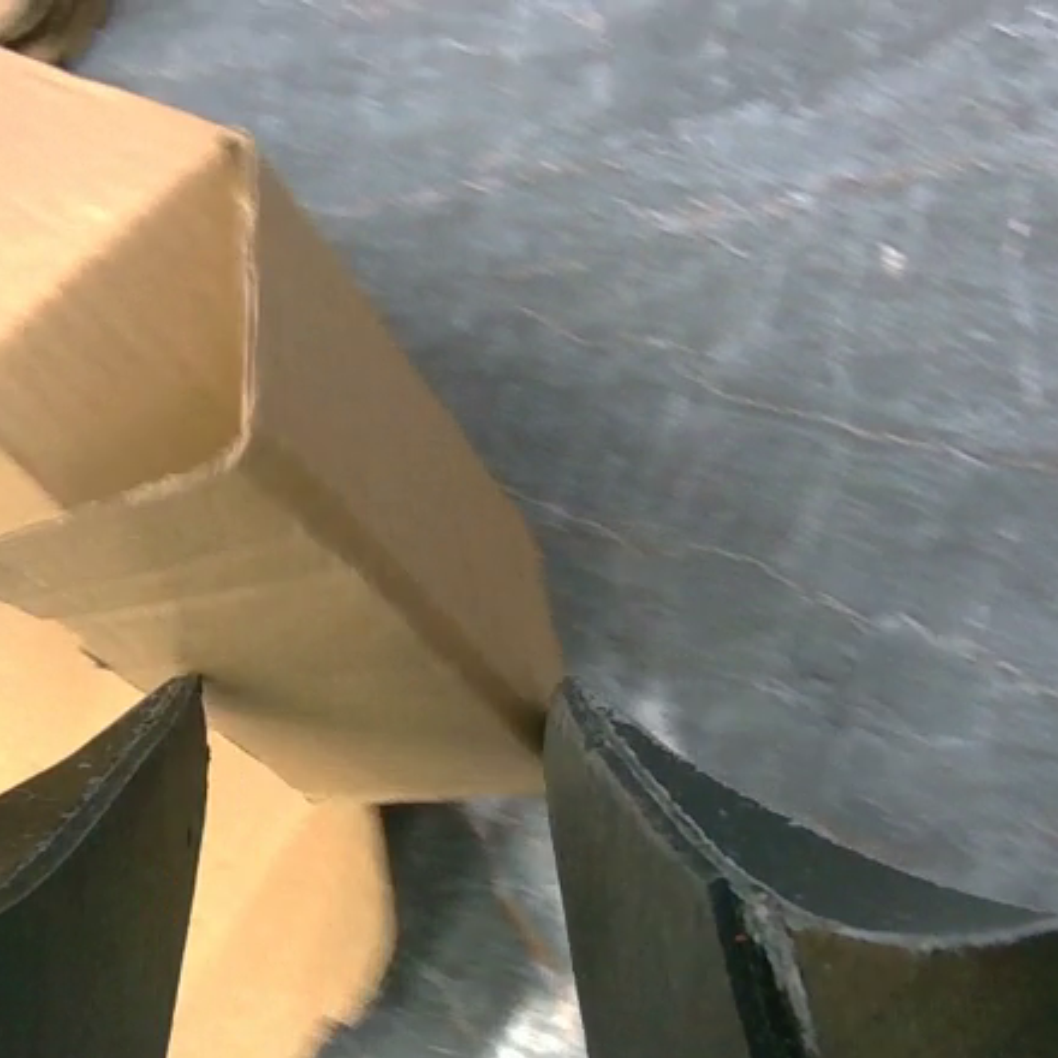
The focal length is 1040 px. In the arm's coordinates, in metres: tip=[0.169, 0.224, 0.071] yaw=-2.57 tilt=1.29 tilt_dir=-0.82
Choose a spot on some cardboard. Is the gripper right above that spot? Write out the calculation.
Cardboard: at (272, 542)
Where the gripper would land: (373, 697)
Error right in the picture ≈ 0.012 m (as if seen from straight overhead; perspective puts the point's pixel left of the landing spot)
Error up in the picture ≈ 0.008 m
Picture right, in the arm's axes = (cos(yaw), sin(yaw)) = (cos(-2.57), sin(-2.57)) = (-0.841, -0.541)
Picture up, in the arm's axes = (-sin(yaw), cos(yaw)) = (0.541, -0.841)
Move = error right × picture right + error up × picture up = 0.012 × (-0.841, -0.541) + 0.008 × (0.541, -0.841) = (-0.006, -0.013) m
Goal = tip + move = (0.169, 0.224) + (-0.006, -0.013) = (0.163, 0.211) m
Distance to move = √((-0.006)² + (-0.013)²) = 0.014 m
Lined up (within 0.02 m)? 0.014 < 0.02, so yes
